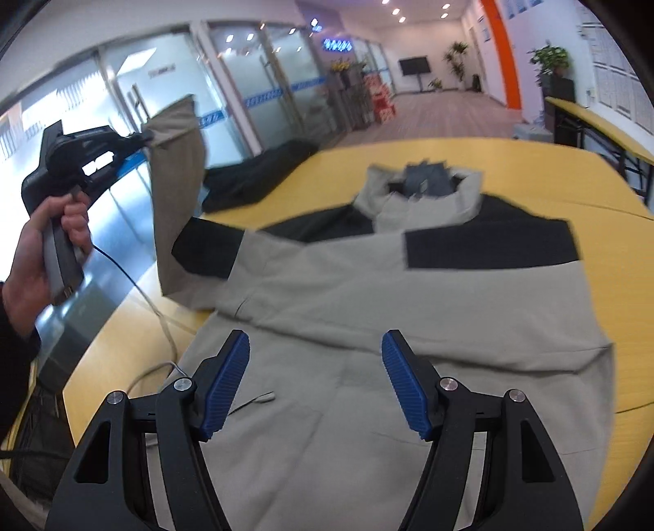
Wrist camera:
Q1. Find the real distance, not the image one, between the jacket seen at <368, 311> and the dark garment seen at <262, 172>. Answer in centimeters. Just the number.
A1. 61.4

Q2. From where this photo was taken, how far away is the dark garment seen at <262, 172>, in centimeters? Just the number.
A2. 73.9

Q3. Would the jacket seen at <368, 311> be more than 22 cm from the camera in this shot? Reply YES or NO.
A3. YES

